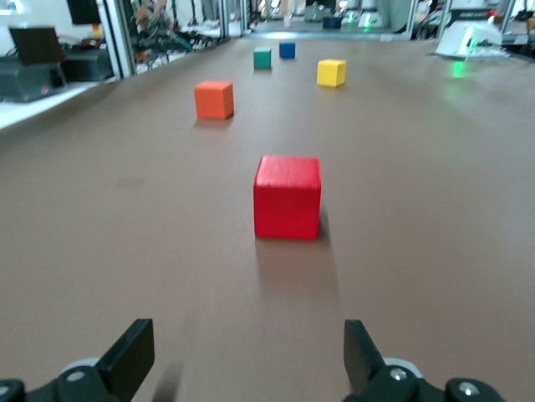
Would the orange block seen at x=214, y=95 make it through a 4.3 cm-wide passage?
no
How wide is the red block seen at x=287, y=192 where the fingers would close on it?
Probably around 4.8 cm.
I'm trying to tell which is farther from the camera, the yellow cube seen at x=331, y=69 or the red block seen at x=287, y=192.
That's the yellow cube.
